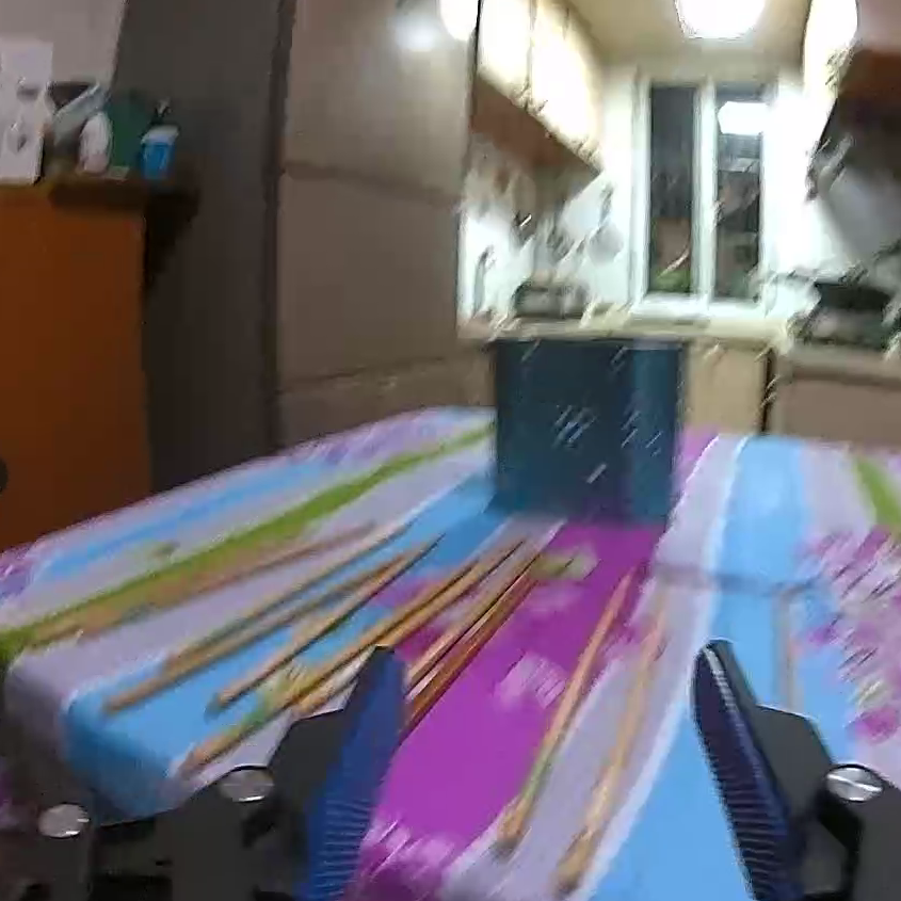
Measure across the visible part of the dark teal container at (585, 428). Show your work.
True size ≈ 13.9 cm
Edges: (495, 423), (680, 433)
Apparent size = √((680 − 495)² + (433 − 423)²) = 185 px
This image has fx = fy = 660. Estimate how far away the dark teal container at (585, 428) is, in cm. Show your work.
Depth = focal length × true size / apparent size = 660 × 13.9 / 185 = 49.6 cm
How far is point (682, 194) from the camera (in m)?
3.396
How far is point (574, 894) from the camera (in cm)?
16.4
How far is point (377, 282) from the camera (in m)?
1.128
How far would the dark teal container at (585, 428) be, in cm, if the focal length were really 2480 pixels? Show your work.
Depth = focal length × true size / apparent size = 2480 × 13.9 / 185 = 186.3 cm
